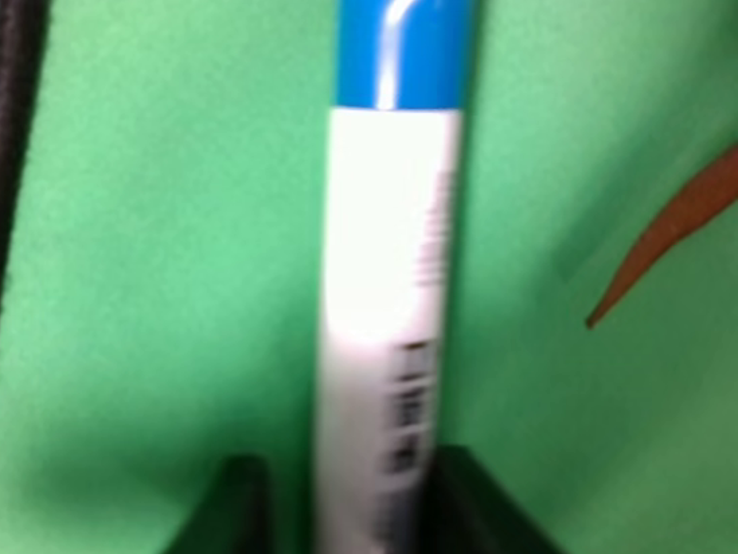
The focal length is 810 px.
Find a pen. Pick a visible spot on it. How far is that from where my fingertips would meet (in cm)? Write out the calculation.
Where the fingertips would meet: pixel (337, 512), depth ~ 12.4 cm
Pen: pixel (395, 324), depth ~ 9.6 cm
Ahead = object depth - fingertip depth = 9.6 - 12.4 = -2.8 cm
Right of the fingertips ~ 0.6 cm
Down from the fingertips ~ -2.9 cm
Straight-line distance = sqrt(ahead**2 + right**2 + down**2) = sqrt((-2.8)**2 + 0.6**2 + (-2.9)**2) = 4.1 cm
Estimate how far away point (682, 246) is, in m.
0.111
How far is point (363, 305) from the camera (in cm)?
9.6
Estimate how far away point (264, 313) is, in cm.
11.2
